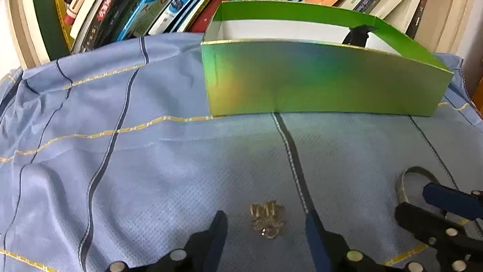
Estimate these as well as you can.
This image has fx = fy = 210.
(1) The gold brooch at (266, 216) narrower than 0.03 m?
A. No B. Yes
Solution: B
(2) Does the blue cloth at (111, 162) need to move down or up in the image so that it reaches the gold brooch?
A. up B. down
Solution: B
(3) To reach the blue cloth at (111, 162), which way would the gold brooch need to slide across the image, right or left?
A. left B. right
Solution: A
